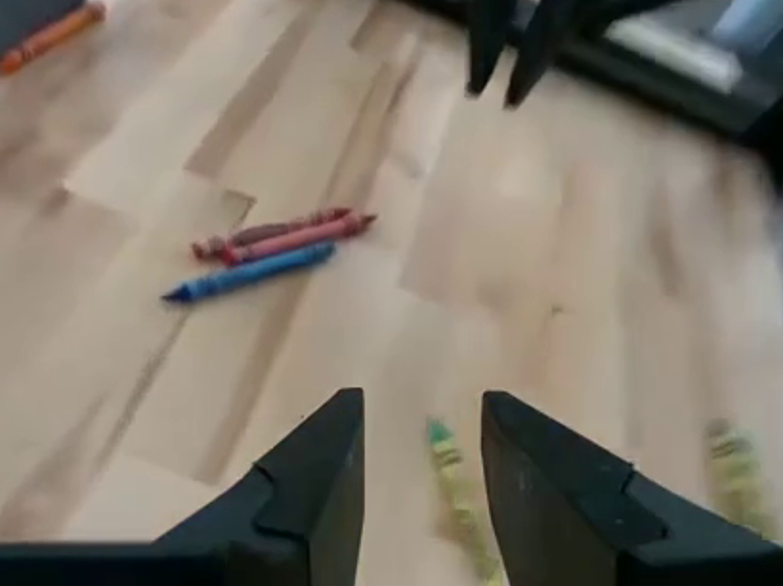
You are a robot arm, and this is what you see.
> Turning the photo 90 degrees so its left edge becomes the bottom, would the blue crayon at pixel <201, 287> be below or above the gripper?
below
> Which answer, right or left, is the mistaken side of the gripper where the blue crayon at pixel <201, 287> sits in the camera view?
right
